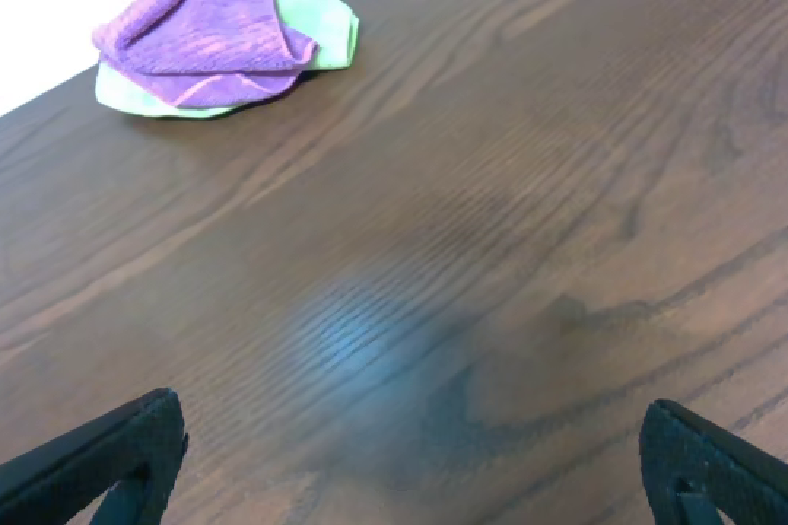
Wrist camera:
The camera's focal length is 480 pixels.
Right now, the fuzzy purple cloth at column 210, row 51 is 34.4 centimetres from the gripper tips.
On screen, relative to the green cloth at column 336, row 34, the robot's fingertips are lower.
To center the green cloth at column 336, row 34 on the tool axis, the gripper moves 6.0 centimetres left and 7.9 centimetres up.
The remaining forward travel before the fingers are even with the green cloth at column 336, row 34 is 34.3 centimetres.
